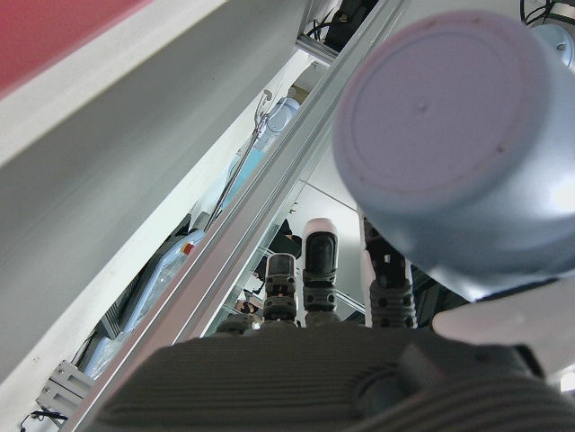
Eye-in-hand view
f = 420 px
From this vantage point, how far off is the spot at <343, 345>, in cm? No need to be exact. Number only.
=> 9
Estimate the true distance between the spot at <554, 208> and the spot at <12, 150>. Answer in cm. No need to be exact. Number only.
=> 35
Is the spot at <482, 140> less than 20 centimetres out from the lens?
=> Yes.
